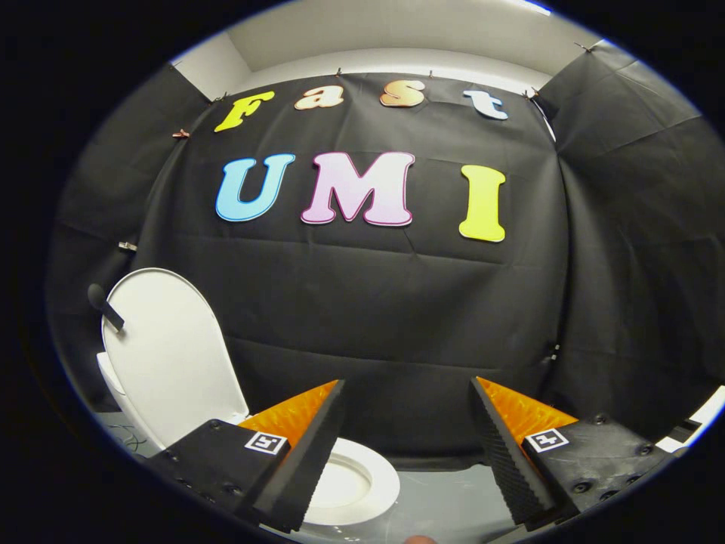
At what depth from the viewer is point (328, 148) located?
870mm

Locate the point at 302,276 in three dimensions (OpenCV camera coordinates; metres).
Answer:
(-0.191, 0.016, 0.768)

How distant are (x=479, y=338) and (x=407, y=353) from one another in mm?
247

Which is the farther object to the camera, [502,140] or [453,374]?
[502,140]

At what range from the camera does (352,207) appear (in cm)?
80.0

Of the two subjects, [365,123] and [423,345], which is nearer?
[423,345]

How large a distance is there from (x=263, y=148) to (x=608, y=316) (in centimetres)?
166.4

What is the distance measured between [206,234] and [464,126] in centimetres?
122.9

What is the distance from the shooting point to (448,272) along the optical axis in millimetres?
751

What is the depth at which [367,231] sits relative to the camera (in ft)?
2.581

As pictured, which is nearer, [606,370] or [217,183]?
[606,370]

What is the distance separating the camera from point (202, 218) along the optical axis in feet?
2.802

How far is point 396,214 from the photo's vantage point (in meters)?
0.793

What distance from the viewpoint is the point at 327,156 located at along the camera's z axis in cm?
85.6

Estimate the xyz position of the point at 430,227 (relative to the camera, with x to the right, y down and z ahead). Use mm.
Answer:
(223, -174, 789)

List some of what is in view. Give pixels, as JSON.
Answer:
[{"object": "seat", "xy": [355, 484]}, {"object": "toilet lid", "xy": [166, 356]}]

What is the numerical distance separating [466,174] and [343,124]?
0.580 meters

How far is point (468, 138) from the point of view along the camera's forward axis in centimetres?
88.5
